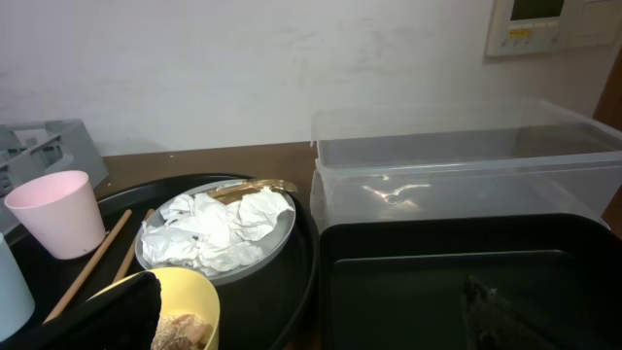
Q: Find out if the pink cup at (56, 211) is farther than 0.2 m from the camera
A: yes
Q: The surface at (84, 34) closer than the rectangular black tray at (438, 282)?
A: no
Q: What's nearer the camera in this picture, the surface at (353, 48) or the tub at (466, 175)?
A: The tub at (466, 175) is nearer the lens.
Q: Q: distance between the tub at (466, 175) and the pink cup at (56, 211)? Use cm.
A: ~41.5 cm
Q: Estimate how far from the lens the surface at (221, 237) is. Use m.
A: 0.337 m from the camera.
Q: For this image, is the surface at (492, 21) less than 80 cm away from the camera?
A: yes
